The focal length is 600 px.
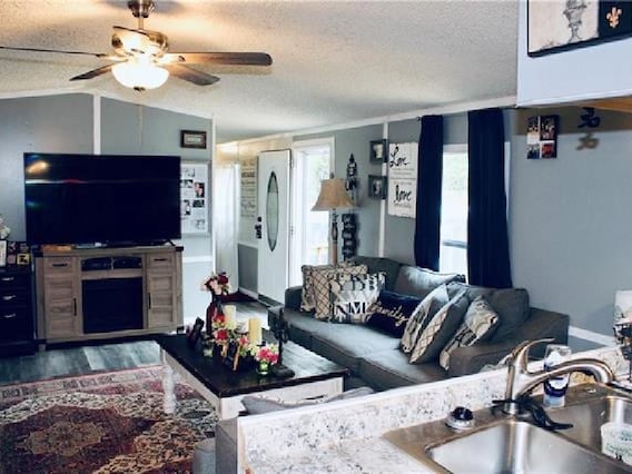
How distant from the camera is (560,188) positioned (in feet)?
12.8

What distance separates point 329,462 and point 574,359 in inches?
30.9

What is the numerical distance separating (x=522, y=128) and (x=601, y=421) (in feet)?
9.13

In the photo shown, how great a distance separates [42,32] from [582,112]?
3.34 m

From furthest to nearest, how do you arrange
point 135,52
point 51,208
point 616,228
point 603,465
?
point 51,208, point 616,228, point 135,52, point 603,465

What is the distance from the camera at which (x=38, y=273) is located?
223 inches

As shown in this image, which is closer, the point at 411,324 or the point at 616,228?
the point at 616,228

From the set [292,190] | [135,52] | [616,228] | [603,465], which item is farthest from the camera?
[292,190]

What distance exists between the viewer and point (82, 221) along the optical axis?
5880mm

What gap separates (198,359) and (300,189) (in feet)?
13.1

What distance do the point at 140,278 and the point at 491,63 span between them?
4.07 m

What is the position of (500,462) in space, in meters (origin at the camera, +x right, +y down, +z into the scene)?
(0.50, 0.61, 1.60)

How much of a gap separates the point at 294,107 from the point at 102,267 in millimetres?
2446

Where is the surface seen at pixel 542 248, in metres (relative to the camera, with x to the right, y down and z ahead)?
(1.53, 0.08, 4.04)

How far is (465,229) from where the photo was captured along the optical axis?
4907 mm

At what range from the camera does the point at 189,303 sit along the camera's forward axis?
6.83m

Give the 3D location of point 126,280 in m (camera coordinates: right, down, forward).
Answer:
(-1.91, 0.44, 6.02)

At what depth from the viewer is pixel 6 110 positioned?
5.78 meters

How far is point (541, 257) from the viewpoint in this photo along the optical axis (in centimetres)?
405

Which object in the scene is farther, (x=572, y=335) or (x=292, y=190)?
(x=292, y=190)

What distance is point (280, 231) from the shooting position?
298 inches

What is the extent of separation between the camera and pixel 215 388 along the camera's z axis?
314 cm

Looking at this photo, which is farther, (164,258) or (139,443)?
(164,258)
